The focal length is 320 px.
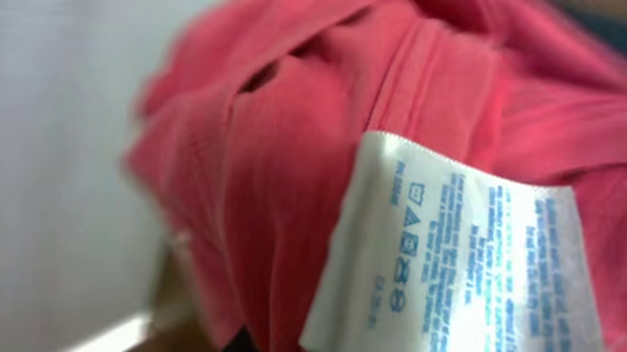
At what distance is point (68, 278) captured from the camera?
1.062 ft

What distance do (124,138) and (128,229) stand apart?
114 millimetres

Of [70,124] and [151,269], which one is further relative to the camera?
[151,269]

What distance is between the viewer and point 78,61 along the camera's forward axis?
0.790 ft

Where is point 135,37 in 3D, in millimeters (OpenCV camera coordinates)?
(-151, -117, 266)

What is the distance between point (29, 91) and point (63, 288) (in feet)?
0.695

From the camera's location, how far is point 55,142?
0.254 meters

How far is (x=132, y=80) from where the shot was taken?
0.280m

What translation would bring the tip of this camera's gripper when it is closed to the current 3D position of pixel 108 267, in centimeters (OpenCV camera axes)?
(-23.4, 7.0, 26.4)

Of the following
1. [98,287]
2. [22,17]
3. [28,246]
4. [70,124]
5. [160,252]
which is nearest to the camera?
[22,17]

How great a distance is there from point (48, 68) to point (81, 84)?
0.077 ft

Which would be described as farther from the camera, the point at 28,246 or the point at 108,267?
the point at 108,267

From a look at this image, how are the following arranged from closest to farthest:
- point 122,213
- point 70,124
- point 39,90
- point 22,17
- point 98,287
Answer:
point 22,17 → point 39,90 → point 70,124 → point 122,213 → point 98,287

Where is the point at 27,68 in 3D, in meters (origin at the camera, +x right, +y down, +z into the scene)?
(-0.200, -0.075, 0.219)

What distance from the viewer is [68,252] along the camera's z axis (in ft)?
1.018

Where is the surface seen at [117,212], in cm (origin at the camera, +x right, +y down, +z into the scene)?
(-20.8, 3.8, 33.2)

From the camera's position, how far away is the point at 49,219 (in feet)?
0.917

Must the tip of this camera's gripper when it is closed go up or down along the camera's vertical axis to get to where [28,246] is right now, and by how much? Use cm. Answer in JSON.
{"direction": "down", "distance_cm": 2.8}

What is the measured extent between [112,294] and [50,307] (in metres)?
0.066

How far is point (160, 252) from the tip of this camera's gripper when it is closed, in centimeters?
38.2

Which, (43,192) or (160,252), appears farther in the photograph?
(160,252)

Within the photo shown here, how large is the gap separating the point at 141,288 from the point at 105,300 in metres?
0.046

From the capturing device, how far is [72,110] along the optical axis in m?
0.253

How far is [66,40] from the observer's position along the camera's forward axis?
8.98 inches

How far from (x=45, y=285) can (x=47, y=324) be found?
5.8 cm

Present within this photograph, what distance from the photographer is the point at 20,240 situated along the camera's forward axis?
269 mm
